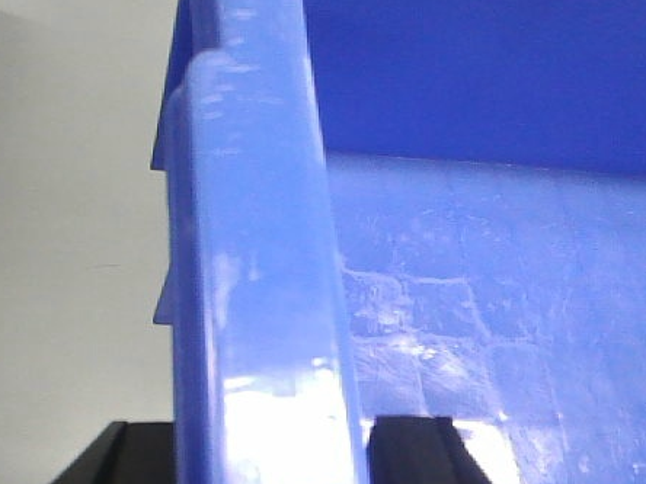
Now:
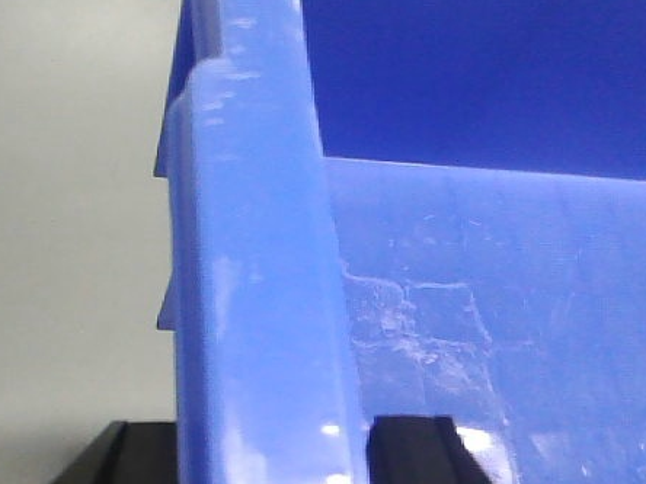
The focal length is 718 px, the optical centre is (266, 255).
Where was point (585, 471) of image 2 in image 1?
[583, 468]
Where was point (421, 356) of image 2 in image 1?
[419, 352]
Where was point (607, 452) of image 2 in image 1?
[611, 450]
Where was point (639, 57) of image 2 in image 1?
out of view
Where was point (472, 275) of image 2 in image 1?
[475, 271]
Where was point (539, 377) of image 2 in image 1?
[542, 374]
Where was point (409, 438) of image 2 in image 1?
on the gripper
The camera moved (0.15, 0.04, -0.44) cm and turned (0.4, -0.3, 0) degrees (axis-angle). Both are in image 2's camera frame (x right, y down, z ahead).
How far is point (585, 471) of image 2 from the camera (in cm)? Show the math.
Same point in image 1: (583, 468)
Lens distortion: small
Corrected for the turn = (583, 468) rotated by (-0.4, 0.3, 0) degrees = (588, 474)
Shift in x = 588 − 585 = 3 px, too small to triangulate
Depth by eye ≈ 29.0 cm
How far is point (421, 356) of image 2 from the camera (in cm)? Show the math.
Same point in image 1: (419, 352)
Lens distortion: small
Corrected for the turn = (419, 352) rotated by (-0.4, 0.3, 0) degrees = (423, 357)
Shift in x = 423 − 421 = 2 px, too small to triangulate
Depth by eye ≈ 29.4 cm
